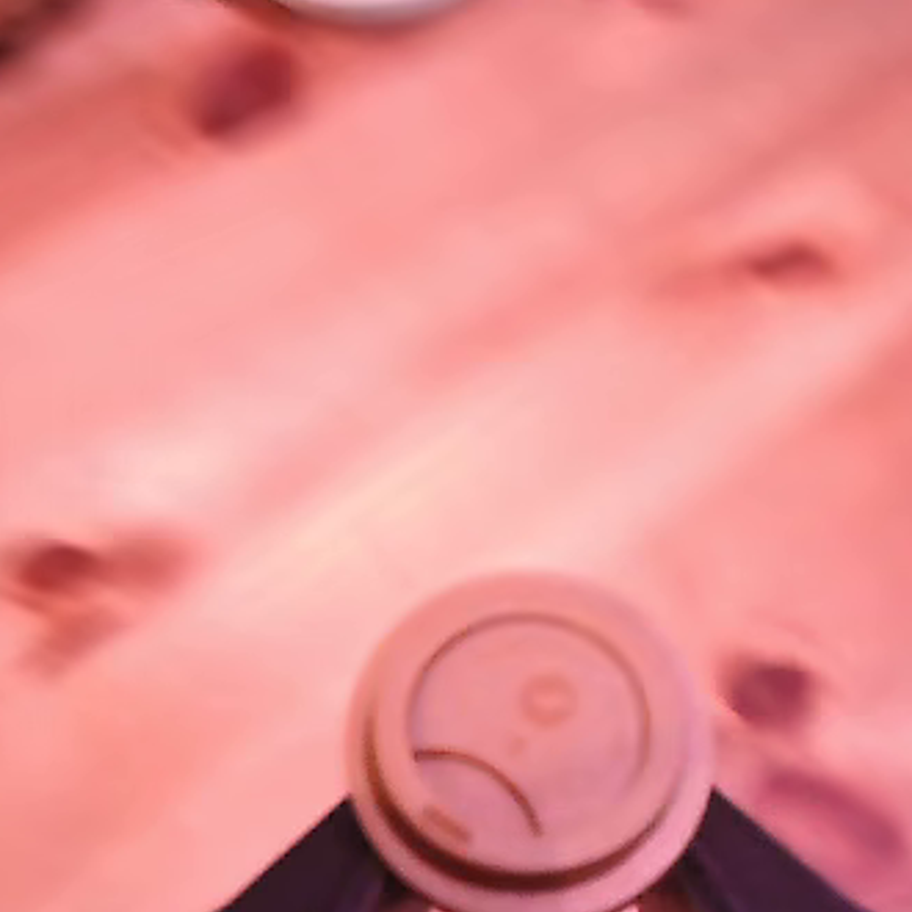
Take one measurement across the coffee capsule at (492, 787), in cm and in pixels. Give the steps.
Physical size ≈ 2.8 cm
Edges: (403, 877), (651, 629)
Size in the image = √((651 - 403)² + (877 - 629)²) = 351 px
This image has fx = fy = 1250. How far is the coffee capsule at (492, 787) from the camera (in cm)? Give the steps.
Depth = focal length · physical size / size in the image = 1250 · 2.8 / 351 = 10.0 cm
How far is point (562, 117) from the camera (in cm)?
30.9
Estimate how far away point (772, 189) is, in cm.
29.4
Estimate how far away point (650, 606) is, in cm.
22.8
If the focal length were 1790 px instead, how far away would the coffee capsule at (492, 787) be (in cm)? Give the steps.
Depth = focal length · physical size / size in the image = 1790 · 2.8 / 351 = 14.3 cm
